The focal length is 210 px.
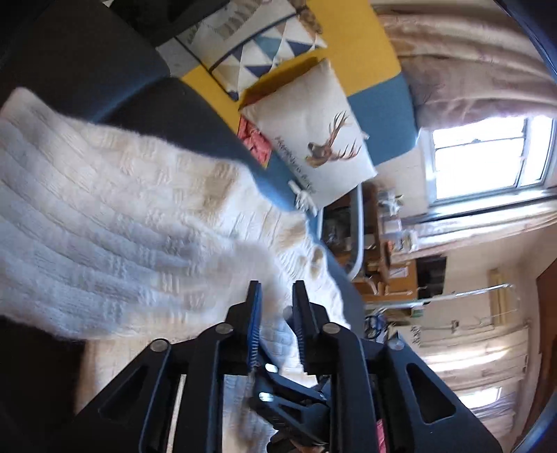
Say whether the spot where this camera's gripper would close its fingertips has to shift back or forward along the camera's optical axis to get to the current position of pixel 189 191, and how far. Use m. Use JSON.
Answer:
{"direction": "forward", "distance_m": 0.043}

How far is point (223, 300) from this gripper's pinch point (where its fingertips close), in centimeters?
7.2

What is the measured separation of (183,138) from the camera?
188mm

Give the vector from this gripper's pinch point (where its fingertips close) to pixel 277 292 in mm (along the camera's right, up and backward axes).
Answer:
(4, -35, -112)

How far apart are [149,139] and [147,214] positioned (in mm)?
62

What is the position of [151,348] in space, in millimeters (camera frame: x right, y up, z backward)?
(-46, -43, -61)

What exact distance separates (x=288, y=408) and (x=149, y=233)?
166mm

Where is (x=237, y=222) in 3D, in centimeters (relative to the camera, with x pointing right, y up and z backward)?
(-4.0, 1.0, -22.2)

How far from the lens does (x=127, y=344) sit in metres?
0.10

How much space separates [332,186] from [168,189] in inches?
28.57

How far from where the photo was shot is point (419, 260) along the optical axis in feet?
6.64

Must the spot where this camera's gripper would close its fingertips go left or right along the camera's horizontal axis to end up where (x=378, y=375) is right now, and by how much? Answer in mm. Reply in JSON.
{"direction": "right", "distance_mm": 40}

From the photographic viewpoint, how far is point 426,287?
215.4cm

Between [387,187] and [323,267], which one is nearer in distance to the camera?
[323,267]

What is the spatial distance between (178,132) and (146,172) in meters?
0.07

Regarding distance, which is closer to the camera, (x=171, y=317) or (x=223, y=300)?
(x=171, y=317)

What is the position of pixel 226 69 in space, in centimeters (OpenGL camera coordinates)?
(-13.5, 45.1, -45.5)

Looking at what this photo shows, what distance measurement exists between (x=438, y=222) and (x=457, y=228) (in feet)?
0.60

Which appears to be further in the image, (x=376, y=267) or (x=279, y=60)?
(x=376, y=267)

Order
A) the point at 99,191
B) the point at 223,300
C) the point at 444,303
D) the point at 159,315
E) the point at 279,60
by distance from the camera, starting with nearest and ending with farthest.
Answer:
the point at 99,191 → the point at 159,315 → the point at 223,300 → the point at 279,60 → the point at 444,303

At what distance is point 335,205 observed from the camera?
4.682ft

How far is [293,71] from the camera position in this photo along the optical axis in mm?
544

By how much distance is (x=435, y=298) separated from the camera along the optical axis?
1.37 meters

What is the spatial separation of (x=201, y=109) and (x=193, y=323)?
0.23m

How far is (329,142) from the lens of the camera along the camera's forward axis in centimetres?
64.0

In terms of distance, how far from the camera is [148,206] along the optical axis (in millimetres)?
140

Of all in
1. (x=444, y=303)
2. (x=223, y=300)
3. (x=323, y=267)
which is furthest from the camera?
(x=444, y=303)
